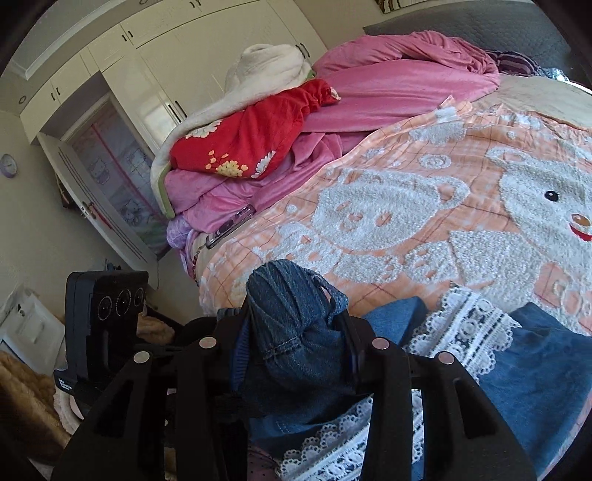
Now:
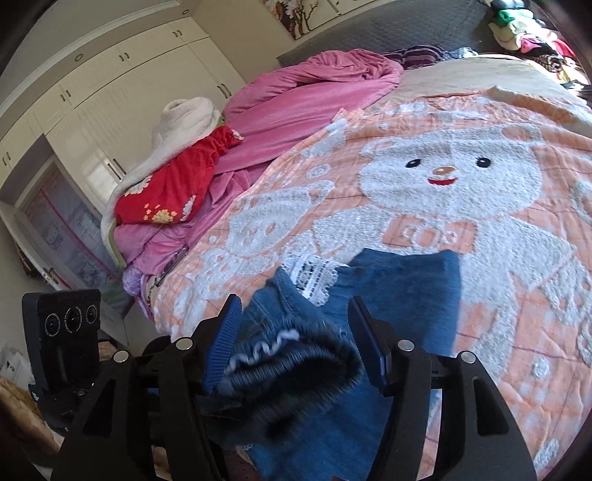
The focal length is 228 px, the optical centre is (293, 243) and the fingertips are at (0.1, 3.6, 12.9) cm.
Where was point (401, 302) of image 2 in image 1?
[555, 385]
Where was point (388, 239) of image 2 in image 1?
[540, 290]
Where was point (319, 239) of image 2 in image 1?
[461, 261]
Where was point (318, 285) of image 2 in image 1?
[484, 344]
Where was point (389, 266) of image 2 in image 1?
[561, 342]
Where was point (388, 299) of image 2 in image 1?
[547, 379]
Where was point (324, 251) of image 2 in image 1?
[469, 281]
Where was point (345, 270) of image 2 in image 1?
[518, 333]
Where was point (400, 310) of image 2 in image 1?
[554, 395]
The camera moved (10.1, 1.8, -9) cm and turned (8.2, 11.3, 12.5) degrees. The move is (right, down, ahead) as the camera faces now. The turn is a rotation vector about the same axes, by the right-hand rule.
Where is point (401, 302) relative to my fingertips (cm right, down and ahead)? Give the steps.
Same point in image 1: (555, 385)
Lens distortion: too large to triangulate
Estimated depth ≈ 15.3 cm
Right of the camera ≈ 8.1 cm
Down from the camera ≈ 4.4 cm
From the fingertips = (right, down, depth) - fingertips = (8.1, 4.4, 15.3) - (0.1, 3.6, 12.9) = (8.0, 0.8, 2.4) cm
Is that point where the fingertips would close? no
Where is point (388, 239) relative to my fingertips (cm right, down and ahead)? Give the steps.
Same point in image 1: (540, 290)
Lens distortion: too large to triangulate
Estimated depth ≈ 23.5 cm
Right of the camera ≈ 10.4 cm
Down from the camera ≈ -0.5 cm
From the fingertips = (right, down, depth) - fingertips = (10.4, -0.5, 23.5) - (0.1, 3.6, 12.9) = (10.3, -4.1, 10.6) cm
Is that point where the fingertips would close? no
